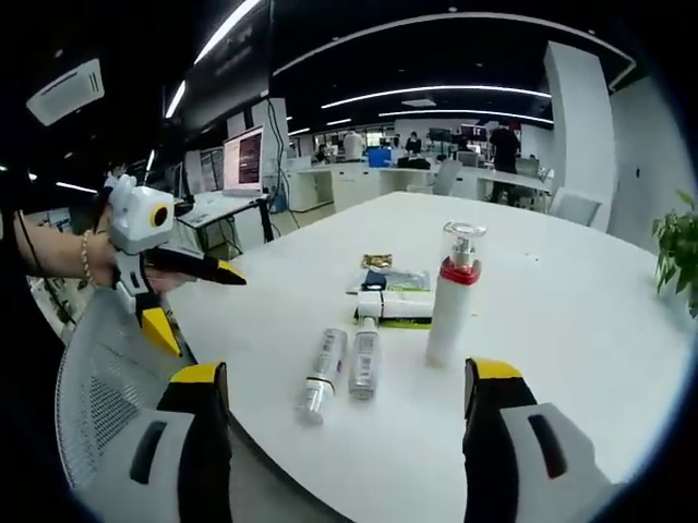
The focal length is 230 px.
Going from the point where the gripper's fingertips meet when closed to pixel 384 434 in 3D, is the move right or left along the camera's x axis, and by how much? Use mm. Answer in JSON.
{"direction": "right", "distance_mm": 26}

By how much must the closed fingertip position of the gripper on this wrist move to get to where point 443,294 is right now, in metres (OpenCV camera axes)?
(0.085, -0.023, 0.085)

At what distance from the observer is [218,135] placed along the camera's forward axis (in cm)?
415.5

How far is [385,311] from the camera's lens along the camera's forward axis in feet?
1.049

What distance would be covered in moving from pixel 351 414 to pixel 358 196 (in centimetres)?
293.2

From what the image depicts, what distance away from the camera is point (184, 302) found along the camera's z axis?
16.55 inches

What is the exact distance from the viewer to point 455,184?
205.4cm

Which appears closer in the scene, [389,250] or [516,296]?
[516,296]

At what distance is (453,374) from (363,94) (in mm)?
5772

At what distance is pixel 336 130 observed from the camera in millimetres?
5103

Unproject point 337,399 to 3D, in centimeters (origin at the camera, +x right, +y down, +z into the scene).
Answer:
(-1.0, 15.3, 22.4)

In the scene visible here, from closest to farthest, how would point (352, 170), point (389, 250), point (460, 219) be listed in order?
1. point (389, 250)
2. point (460, 219)
3. point (352, 170)

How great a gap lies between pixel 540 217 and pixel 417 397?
100.1 cm

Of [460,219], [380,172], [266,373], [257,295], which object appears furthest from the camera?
[380,172]

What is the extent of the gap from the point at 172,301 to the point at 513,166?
14.473 feet

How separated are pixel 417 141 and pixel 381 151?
2.911 meters

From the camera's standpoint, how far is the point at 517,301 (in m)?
0.323

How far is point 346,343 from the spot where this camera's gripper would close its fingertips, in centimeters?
16.5

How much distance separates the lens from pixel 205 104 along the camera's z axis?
0.587 meters

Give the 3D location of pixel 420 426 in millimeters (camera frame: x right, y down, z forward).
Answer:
(75, 166, 180)

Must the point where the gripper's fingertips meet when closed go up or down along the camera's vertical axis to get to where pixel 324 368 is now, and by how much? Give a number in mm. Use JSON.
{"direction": "down", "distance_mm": 62}

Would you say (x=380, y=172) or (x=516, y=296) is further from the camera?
(x=380, y=172)

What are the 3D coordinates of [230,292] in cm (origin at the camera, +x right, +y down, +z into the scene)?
(-24.6, 6.5, 44.5)

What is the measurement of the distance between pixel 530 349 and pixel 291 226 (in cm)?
322.3

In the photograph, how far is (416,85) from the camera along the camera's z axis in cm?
367.6

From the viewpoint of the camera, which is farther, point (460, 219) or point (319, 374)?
point (460, 219)

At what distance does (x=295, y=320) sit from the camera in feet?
1.164
